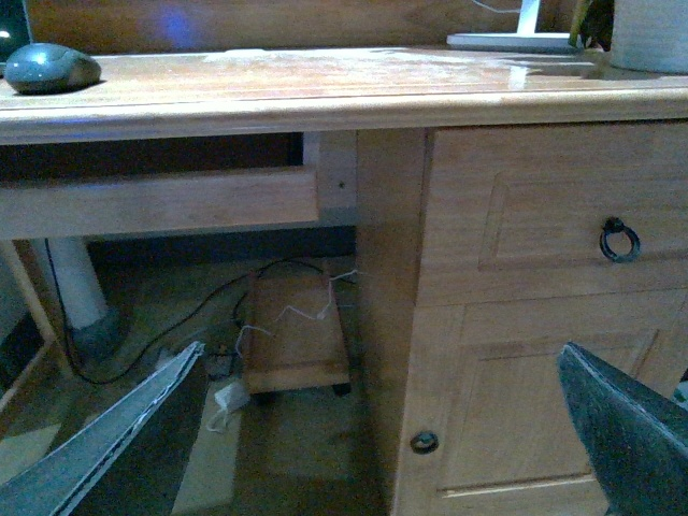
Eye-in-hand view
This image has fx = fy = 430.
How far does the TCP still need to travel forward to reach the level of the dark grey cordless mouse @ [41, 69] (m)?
0.329 m.

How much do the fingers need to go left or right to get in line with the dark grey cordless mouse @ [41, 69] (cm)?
27.4 cm to the left.

